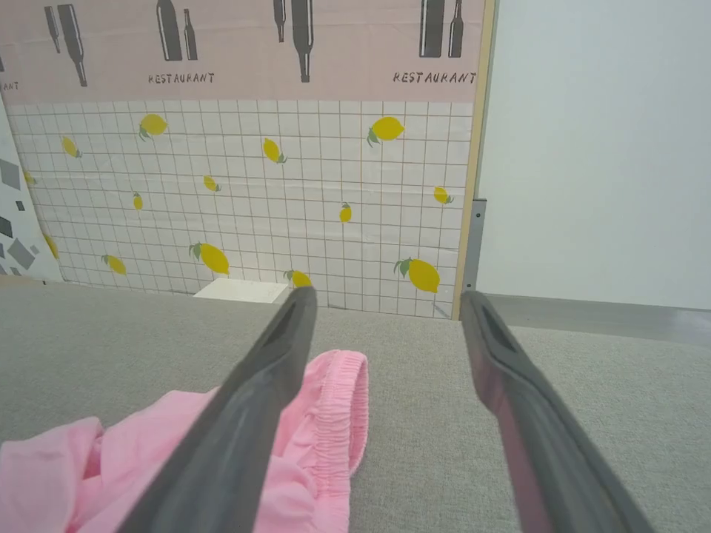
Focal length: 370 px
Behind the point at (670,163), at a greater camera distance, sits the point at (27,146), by 199 millimetres.
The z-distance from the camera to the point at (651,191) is 875 millimetres.
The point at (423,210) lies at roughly 863 millimetres from the camera.
